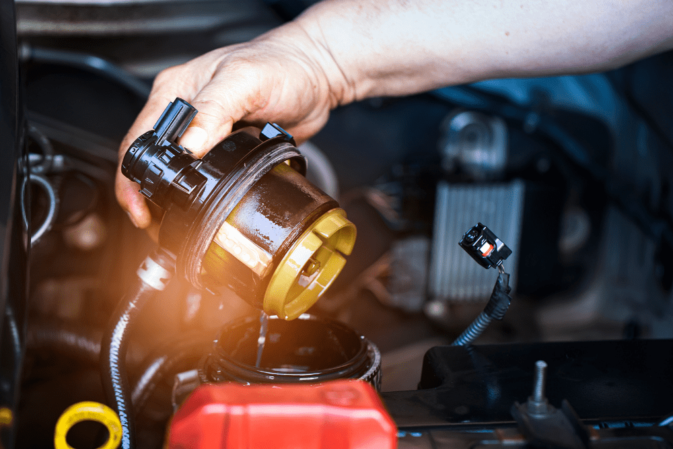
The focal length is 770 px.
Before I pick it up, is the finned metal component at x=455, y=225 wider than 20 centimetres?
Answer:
no
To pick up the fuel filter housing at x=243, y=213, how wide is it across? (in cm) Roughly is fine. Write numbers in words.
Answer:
ten centimetres
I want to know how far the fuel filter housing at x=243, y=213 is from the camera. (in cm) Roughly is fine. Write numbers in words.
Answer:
forty-two centimetres
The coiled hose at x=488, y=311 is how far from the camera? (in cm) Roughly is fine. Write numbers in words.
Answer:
forty-six centimetres
